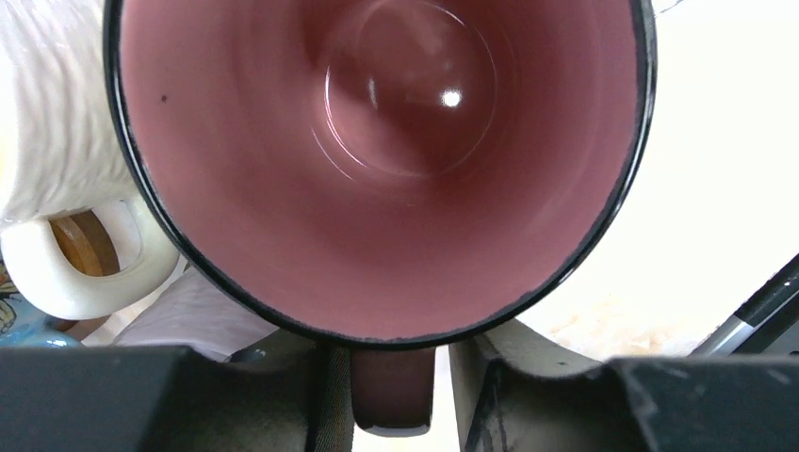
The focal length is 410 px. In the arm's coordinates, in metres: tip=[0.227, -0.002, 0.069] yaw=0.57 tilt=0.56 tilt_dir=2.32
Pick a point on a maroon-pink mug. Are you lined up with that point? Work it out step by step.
Maroon-pink mug: at (383, 146)
Going straight down, the gripper lands at: (406, 278)
Error right in the picture ≈ -0.013 m
Error up in the picture ≈ 0.044 m
Picture right, in the arm's axes = (cos(yaw), sin(yaw)) = (cos(0.57), sin(0.57)) = (0.842, 0.540)
Picture up, in the arm's axes = (-sin(yaw), cos(yaw)) = (-0.540, 0.842)
Move = error right × picture right + error up × picture up = -0.013 × (0.842, 0.540) + 0.044 × (-0.540, 0.842) = (-0.035, 0.030) m
New position = tip + move = (0.227, -0.002) + (-0.035, 0.030) = (0.192, 0.028) m
Length of the move = √((-0.035)² + 0.030²) = 0.046 m
Lined up (within 0.02 m)? 0.046 ≥ 0.02, so no
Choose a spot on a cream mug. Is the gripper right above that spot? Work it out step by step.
Cream mug: at (65, 176)
Going straight down, the gripper lands at: (406, 278)
Error right in the picture ≈ -0.102 m
Error up in the picture ≈ 0.041 m
Picture right, in the arm's axes = (cos(yaw), sin(yaw)) = (cos(0.57), sin(0.57)) = (0.842, 0.540)
Picture up, in the arm's axes = (-sin(yaw), cos(yaw)) = (-0.540, 0.842)
Move = error right × picture right + error up × picture up = -0.102 × (0.842, 0.540) + 0.041 × (-0.540, 0.842) = (-0.108, -0.021) m
New position = tip + move = (0.227, -0.002) + (-0.108, -0.021) = (0.119, -0.023) m
Length of the move = √((-0.108)² + (-0.021)²) = 0.110 m
Lined up (within 0.02 m)? 0.110 ≥ 0.02, so no
